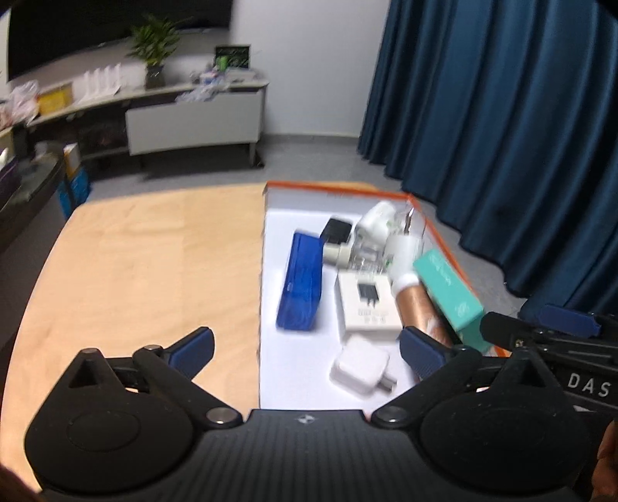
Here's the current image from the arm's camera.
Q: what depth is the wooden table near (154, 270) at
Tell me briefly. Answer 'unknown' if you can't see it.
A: Somewhere near 30.0 cm.
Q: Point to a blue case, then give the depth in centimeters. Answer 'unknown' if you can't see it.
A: (301, 285), 25.2 cm
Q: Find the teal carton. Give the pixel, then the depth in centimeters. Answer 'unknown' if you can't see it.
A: (448, 293), 24.2 cm
